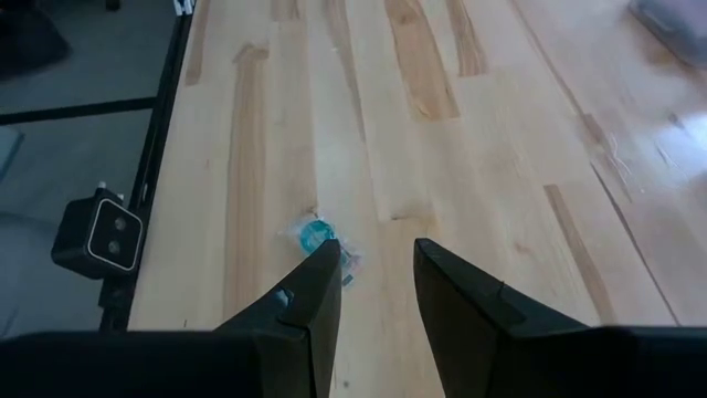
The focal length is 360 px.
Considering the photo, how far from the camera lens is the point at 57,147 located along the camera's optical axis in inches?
62.81

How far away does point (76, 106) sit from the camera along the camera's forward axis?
172.1cm

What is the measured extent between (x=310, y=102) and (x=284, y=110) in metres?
0.026

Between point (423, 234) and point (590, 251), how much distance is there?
0.116 meters

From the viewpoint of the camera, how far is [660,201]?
0.264 metres

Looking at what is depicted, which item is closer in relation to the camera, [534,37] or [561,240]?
[561,240]

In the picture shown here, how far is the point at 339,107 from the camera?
33.9 cm

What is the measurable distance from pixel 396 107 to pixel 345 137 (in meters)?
0.057

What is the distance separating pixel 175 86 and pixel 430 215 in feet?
0.968

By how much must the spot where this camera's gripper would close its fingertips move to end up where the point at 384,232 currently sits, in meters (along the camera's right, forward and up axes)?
(0.014, 0.162, -0.008)

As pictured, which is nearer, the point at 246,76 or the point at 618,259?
the point at 618,259

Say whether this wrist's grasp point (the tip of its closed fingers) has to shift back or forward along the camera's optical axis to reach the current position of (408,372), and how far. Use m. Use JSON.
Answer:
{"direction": "forward", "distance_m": 0.114}

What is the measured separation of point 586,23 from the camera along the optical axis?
0.368 m

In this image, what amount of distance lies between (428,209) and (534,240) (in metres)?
0.079

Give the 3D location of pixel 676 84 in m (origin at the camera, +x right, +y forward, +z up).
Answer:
(0.290, 0.318, 0.100)

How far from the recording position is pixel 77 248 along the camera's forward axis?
0.735 feet

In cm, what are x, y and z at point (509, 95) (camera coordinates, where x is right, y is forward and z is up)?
(14.5, 32.9, 9.3)

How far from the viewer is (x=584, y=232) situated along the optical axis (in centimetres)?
25.8

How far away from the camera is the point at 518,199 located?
0.276 metres

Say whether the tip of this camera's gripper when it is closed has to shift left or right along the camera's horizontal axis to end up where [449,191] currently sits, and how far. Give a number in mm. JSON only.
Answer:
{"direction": "right", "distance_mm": 66}

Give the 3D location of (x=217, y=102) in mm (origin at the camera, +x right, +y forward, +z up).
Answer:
(-135, 358, 95)

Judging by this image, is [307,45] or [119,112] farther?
[119,112]

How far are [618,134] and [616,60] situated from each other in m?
0.094

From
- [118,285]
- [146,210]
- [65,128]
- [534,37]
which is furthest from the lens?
[65,128]

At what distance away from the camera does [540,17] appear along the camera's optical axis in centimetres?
37.9

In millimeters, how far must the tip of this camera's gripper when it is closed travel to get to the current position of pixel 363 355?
147

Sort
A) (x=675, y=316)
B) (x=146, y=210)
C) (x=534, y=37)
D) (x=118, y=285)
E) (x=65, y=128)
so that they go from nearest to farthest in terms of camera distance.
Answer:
(x=675, y=316) → (x=118, y=285) → (x=146, y=210) → (x=534, y=37) → (x=65, y=128)
